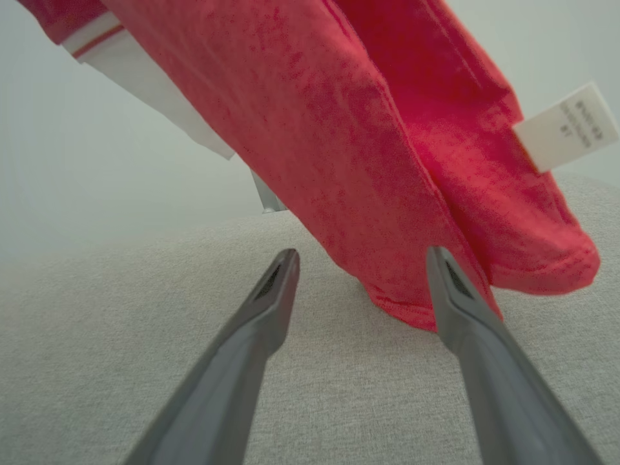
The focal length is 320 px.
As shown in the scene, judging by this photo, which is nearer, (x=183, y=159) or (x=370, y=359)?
(x=370, y=359)

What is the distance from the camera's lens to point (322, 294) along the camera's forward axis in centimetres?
29.0

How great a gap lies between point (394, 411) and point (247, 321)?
0.510 ft

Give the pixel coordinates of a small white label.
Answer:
(567, 125)

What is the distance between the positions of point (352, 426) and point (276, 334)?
141 mm

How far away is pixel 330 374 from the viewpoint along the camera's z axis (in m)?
0.221

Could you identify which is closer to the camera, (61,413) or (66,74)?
(61,413)

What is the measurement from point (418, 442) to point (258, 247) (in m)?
0.272

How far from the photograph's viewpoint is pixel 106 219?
89.0cm

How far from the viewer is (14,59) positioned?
71.3cm

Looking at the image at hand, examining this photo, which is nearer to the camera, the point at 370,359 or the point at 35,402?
the point at 370,359

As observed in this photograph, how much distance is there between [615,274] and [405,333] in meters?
0.186

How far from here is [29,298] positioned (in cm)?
41.6

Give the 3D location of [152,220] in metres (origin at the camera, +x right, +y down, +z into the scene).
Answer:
(-0.407, -0.031, 0.886)

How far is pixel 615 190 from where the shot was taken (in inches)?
14.09

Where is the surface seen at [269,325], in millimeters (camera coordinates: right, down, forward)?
(-10, 24, 85)

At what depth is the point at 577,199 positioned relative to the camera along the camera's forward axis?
1.119 ft

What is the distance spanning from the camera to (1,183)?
0.858 m
